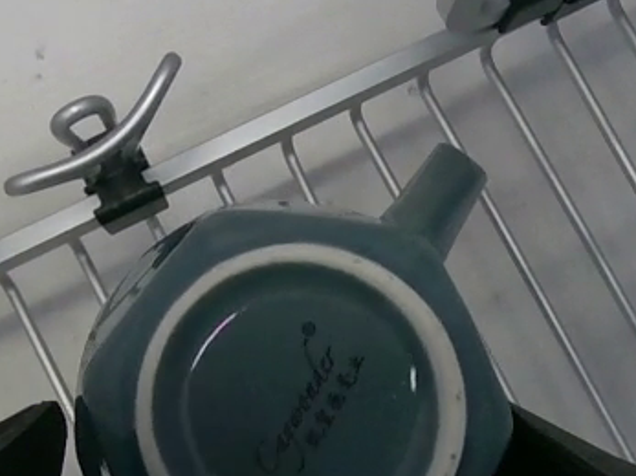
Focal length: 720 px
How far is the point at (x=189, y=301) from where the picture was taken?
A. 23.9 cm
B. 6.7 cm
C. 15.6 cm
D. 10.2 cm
D
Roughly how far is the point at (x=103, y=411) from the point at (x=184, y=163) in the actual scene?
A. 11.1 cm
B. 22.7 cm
A
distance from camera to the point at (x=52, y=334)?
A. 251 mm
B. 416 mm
A
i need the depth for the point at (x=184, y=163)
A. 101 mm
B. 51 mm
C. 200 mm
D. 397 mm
C
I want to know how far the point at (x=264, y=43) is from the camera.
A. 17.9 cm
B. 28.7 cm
B
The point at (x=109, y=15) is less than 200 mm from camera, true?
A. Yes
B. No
B
